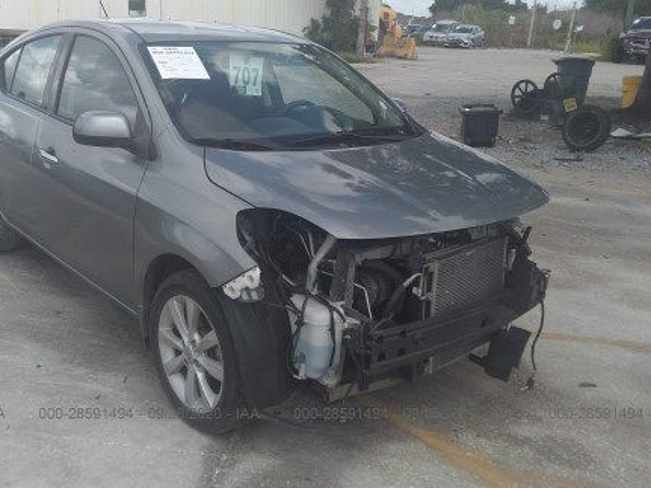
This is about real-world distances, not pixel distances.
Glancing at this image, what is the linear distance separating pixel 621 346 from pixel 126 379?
2.90 meters

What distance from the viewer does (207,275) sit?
288 cm

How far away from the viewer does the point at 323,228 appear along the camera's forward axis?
277cm

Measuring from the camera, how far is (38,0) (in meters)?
27.6

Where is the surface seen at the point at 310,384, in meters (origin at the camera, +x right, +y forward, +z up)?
(-0.06, 3.02, -0.59)

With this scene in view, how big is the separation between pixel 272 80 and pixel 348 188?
50.2 inches

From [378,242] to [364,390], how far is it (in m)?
0.62

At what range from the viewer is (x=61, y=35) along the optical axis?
4.28m

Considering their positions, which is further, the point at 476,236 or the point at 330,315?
the point at 476,236

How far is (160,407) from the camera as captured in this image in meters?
3.44

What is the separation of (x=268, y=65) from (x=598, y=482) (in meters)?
2.71

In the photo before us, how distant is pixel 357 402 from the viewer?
359cm

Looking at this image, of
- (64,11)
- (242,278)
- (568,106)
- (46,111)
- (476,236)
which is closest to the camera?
(242,278)

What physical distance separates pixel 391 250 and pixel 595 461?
1.33 metres

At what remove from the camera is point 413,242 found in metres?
3.10

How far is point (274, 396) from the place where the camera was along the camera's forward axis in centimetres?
295

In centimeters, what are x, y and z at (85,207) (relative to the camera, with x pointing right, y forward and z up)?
(-126, 369, 19)

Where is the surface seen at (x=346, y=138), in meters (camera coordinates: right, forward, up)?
(0.11, 3.75, 0.55)

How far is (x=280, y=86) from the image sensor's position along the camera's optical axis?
4065 mm

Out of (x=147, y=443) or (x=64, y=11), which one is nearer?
(x=147, y=443)

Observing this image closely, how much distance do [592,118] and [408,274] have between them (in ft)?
29.1

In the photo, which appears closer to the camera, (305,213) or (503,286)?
(305,213)

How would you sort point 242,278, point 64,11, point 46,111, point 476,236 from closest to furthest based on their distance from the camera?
point 242,278 → point 476,236 → point 46,111 → point 64,11
